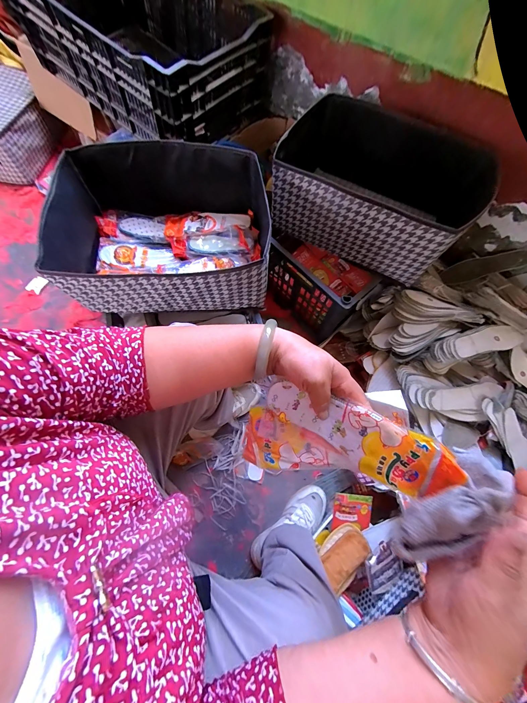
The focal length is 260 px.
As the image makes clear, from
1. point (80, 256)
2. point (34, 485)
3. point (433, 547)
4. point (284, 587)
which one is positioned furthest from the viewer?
point (80, 256)

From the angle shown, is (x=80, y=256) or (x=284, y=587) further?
(x=80, y=256)

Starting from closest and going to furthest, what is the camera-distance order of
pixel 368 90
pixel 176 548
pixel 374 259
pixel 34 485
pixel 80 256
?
1. pixel 34 485
2. pixel 176 548
3. pixel 80 256
4. pixel 374 259
5. pixel 368 90

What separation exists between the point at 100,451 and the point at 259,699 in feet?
0.841

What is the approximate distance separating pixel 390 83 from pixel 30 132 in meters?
1.471

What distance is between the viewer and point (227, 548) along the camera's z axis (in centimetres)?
68.8

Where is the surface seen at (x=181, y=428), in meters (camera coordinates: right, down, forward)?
(-0.133, 0.125, 0.420)

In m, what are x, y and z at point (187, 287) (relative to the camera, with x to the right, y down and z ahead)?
(-0.143, -0.120, 0.489)

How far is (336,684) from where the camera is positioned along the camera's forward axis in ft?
0.686

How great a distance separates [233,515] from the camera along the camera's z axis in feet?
2.344

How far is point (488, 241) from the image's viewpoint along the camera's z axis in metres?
0.814

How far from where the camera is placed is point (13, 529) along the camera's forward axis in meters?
0.154

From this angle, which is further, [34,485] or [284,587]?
[284,587]

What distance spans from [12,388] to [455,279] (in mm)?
1104

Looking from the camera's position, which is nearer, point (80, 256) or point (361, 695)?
point (361, 695)

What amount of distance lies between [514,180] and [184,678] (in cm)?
111.4

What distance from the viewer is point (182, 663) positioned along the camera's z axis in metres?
0.208

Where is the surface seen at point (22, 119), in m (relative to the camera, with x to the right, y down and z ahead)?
(-1.039, -0.997, 1.118)

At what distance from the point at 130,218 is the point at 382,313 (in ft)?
2.449

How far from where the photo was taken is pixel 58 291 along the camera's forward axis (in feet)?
3.137

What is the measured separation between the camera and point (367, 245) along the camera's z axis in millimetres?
607

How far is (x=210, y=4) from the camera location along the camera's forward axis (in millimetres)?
730

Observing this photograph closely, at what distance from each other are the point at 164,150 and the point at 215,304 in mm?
337
